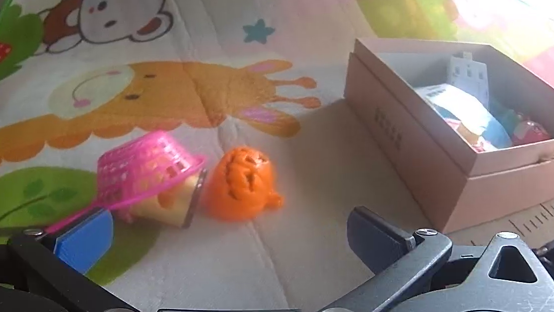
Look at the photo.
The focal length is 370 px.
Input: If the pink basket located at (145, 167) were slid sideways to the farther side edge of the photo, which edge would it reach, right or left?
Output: right
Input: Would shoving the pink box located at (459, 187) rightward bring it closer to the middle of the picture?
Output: no
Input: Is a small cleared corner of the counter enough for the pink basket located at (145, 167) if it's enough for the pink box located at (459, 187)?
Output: yes
